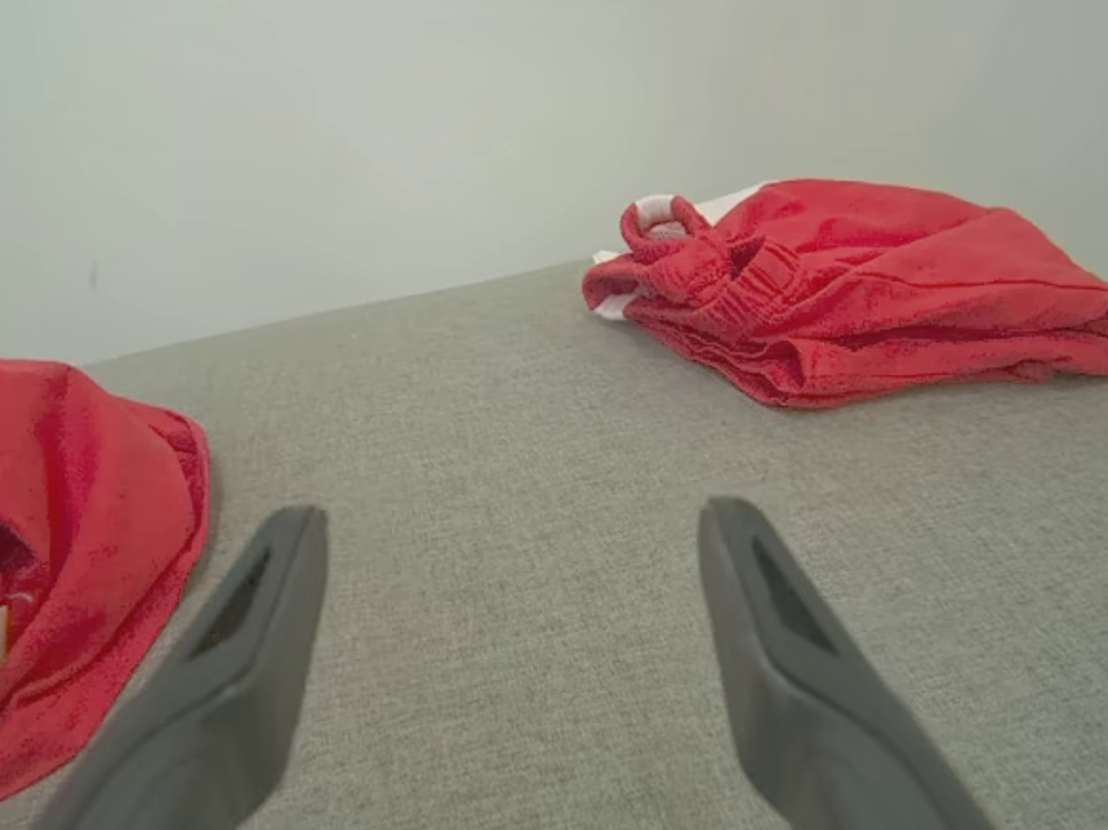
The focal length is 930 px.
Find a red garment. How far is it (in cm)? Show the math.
Location: (861, 288)
Opposite edges: (612, 315), (1074, 264)
Size in pixels = sqrt((1074 - 612)**2 + (315 - 264)**2) = 465 px
Physical size ~ 16.9 cm
Distance = focal length * physical size / size in pixels = 930 * 16.9 / 465 = 33.8 cm
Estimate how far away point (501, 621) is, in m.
0.250
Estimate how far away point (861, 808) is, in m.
0.073
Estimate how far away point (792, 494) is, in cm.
28.2
